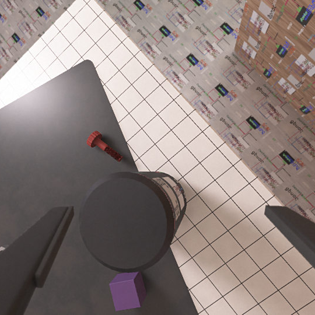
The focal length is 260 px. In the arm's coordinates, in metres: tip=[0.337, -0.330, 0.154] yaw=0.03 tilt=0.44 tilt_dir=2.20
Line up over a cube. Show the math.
Cube: at (128, 290)
Where the gripper would land: (190, 186)
Offset right in the picture ~ -0.061 m
Offset up in the picture ~ -0.103 m
Picture right, in the arm's axes = (cos(yaw), sin(yaw)) = (cos(0.03), sin(0.03)) = (1.000, 0.030)
Picture up, in the arm's axes = (-sin(yaw), cos(yaw)) = (-0.030, 1.000)
Move = offset right * picture right + offset up * picture up = -0.061 * (1.000, 0.030) + (-0.103) * (-0.030, 1.000) = (-0.058, -0.105) m
Target = tip + move = (0.337, -0.330) + (-0.058, -0.105) = (0.279, -0.435) m
Distance to move = sqrt((-0.058)**2 + (-0.105)**2) = 0.120 m
Already lined up (within 0.02 m)? 0.120 >= 0.02, so no
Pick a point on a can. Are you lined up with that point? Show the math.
Can: at (131, 219)
Where the gripper would land: (190, 186)
Offset right in the picture ~ -0.031 m
Offset up in the picture ~ -0.014 m
Picture right, in the arm's axes = (cos(yaw), sin(yaw)) = (cos(0.03), sin(0.03)) = (1.000, 0.030)
Picture up, in the arm's axes = (-sin(yaw), cos(yaw)) = (-0.030, 1.000)
Move = offset right * picture right + offset up * picture up = -0.031 * (1.000, 0.030) + (-0.014) * (-0.030, 1.000) = (-0.031, -0.015) m
Target = tip + move = (0.337, -0.330) + (-0.031, -0.015) = (0.306, -0.345) m
Distance to move = sqrt((-0.031)**2 + (-0.015)**2) = 0.034 m
Lined up (within 0.02 m)? 0.034 >= 0.02, so no
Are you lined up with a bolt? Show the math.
Bolt: at (103, 146)
Where the gripper would land: (190, 186)
Offset right in the picture ~ -0.093 m
Offset up in the picture ~ 0.044 m
Picture right, in the arm's axes = (cos(yaw), sin(yaw)) = (cos(0.03), sin(0.03)) = (1.000, 0.030)
Picture up, in the arm's axes = (-sin(yaw), cos(yaw)) = (-0.030, 1.000)
Move = offset right * picture right + offset up * picture up = -0.093 * (1.000, 0.030) + 0.044 * (-0.030, 1.000) = (-0.094, 0.041) m
Target = tip + move = (0.337, -0.330) + (-0.094, 0.041) = (0.243, -0.289) m
Distance to move = sqrt((-0.094)**2 + 0.041**2) = 0.103 m
Lined up (within 0.02 m)? 0.103 >= 0.02, so no
